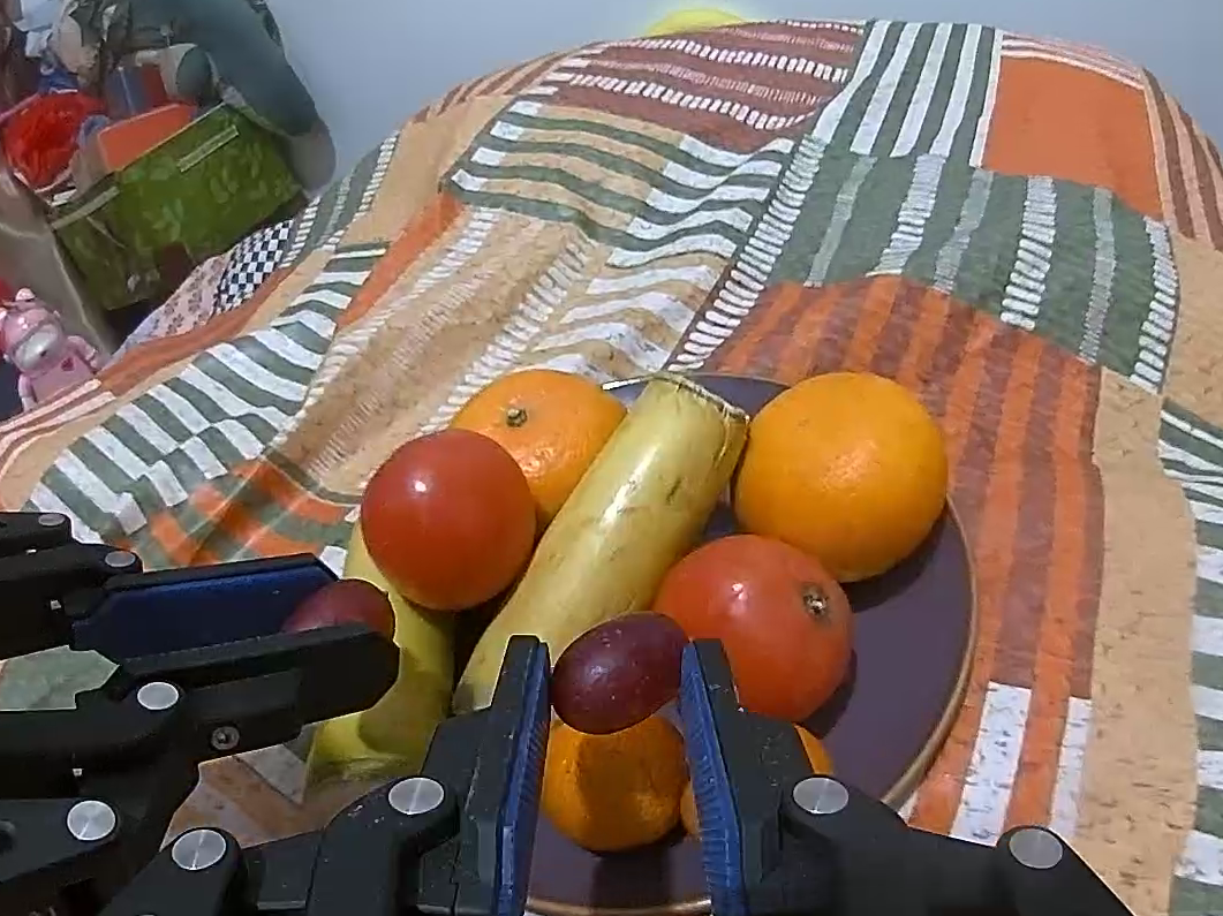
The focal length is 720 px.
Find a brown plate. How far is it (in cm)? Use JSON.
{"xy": [888, 716], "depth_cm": 15.9}
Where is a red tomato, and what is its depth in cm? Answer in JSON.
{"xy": [778, 612], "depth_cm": 15.0}
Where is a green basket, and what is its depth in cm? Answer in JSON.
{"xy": [214, 180], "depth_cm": 121.8}
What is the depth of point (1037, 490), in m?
0.204
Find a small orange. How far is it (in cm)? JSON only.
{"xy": [843, 471], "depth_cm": 17.4}
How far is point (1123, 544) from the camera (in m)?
0.177
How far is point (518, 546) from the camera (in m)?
0.174
